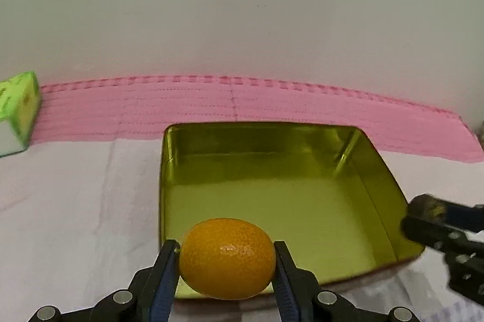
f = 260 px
(1) Between the golden square tin tray seen at (316, 187) and the small yellow-orange citrus seen at (225, 256), which is nearer the lens?
Solution: small yellow-orange citrus
(2) What does the small yellow-orange citrus seen at (225, 256) measure across, in centimeters?
Solution: 3.9
(3) How far would I have to move to get from the small yellow-orange citrus seen at (225, 256) to the golden square tin tray seen at (316, 187) in a straight line, in centimeters?
Solution: 22.3
